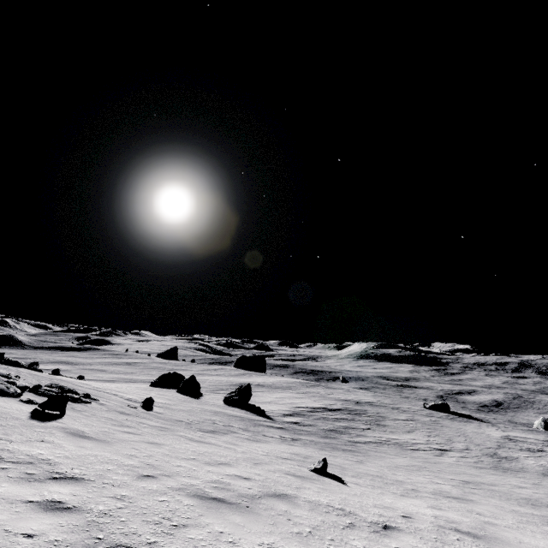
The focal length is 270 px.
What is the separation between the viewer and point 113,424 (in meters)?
9.15

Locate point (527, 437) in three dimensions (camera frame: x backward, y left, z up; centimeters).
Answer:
(-2595, -2405, -1553)

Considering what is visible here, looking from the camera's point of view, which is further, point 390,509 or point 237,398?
point 237,398

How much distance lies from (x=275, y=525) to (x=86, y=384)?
761 inches

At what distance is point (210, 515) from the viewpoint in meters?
4.19

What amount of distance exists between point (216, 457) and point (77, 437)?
11.9ft

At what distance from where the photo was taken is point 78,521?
3129 mm

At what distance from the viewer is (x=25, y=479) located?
3861 millimetres

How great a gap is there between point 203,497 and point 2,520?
2877 mm

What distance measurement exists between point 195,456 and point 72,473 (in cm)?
368

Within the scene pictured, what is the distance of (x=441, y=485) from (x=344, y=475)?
4472 mm

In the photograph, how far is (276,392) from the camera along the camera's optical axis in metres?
40.2

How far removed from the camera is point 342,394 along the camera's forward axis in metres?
44.8

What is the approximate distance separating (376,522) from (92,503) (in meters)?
5.36

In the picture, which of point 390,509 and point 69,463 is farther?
point 390,509

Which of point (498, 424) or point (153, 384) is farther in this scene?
point (153, 384)

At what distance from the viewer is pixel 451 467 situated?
14.3 meters

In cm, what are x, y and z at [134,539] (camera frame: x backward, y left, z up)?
(-305, 156, -296)

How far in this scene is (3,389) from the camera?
8.84 m

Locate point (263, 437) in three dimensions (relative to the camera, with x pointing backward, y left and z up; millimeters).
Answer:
(-14672, 573, -8734)

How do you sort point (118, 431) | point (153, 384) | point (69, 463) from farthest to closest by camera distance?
point (153, 384) → point (118, 431) → point (69, 463)

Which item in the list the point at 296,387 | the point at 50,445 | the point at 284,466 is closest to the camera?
the point at 50,445

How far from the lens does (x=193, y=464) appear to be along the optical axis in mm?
6707
